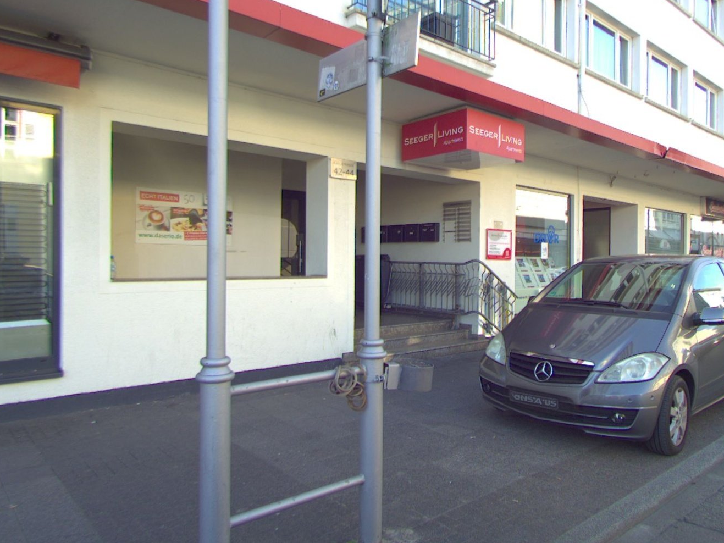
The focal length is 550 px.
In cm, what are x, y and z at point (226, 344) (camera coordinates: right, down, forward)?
(-149, 78, 620)

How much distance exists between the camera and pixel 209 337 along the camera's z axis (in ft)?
20.0

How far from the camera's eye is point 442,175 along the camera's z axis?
28.2 feet

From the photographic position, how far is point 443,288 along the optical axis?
9.45 metres

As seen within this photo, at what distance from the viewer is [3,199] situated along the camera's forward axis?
5.12 m

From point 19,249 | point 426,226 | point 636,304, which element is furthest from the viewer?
point 426,226

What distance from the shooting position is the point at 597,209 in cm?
1665

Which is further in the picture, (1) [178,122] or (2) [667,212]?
(2) [667,212]

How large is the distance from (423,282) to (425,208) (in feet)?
4.37

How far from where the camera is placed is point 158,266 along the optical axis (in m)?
7.72

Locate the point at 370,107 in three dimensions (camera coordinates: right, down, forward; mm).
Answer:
(49, -817, 2816)

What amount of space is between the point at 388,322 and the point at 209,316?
3070 millimetres

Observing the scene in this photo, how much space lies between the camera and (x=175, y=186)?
25.8ft

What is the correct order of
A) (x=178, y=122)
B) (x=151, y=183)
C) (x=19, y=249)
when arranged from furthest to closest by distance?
(x=151, y=183), (x=178, y=122), (x=19, y=249)

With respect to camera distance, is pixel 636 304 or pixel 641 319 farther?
pixel 636 304

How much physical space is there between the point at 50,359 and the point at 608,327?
4967 mm

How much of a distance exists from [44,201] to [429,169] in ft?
16.3

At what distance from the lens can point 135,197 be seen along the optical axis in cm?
753

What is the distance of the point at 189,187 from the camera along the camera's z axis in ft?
26.2

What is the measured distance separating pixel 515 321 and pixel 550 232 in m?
5.70

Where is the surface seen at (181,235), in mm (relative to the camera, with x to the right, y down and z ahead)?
(-2535, -496, 7922)

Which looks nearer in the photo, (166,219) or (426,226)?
(166,219)

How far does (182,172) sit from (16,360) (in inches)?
142
